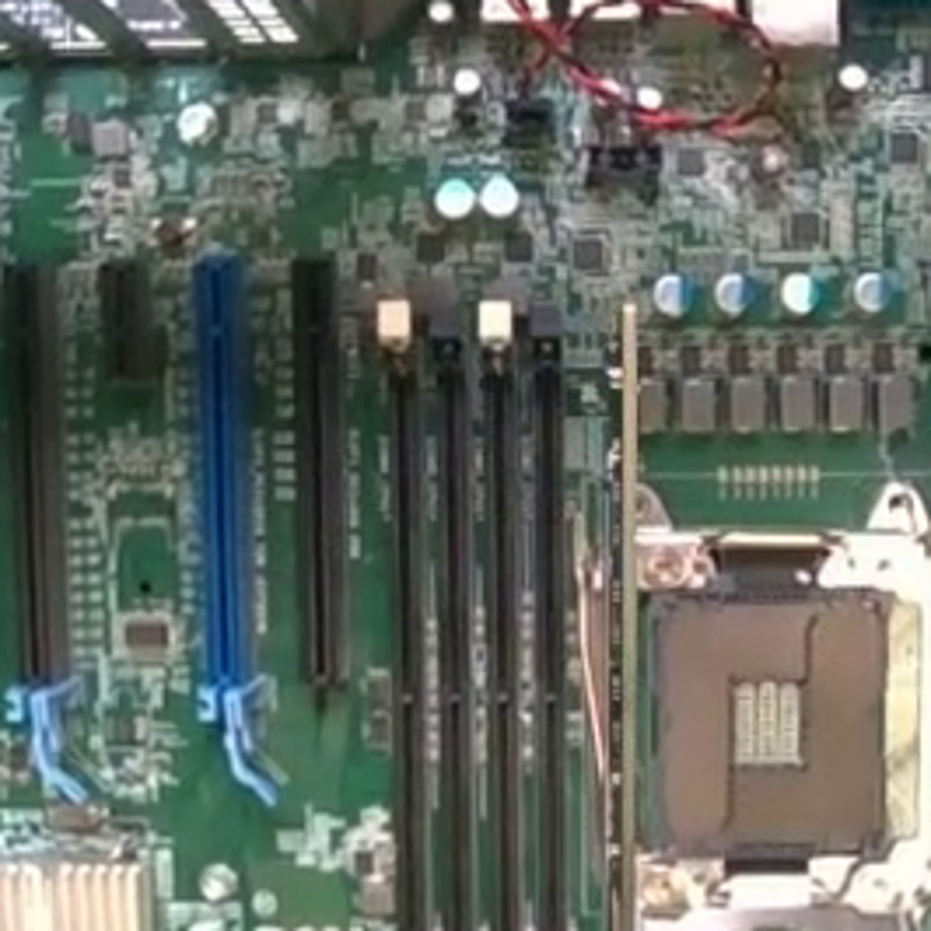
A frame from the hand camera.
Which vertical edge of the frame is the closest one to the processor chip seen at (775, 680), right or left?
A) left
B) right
B
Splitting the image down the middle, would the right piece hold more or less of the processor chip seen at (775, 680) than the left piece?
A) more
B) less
A
